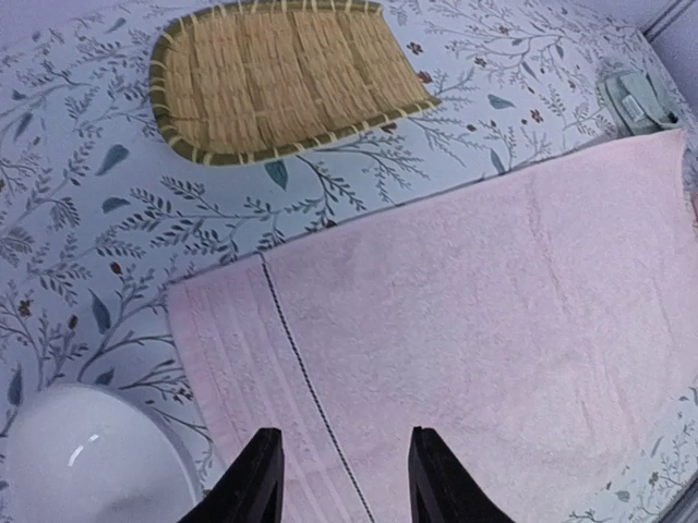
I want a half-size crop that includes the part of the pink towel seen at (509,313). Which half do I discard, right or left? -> left
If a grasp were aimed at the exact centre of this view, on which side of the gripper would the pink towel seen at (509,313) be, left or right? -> right
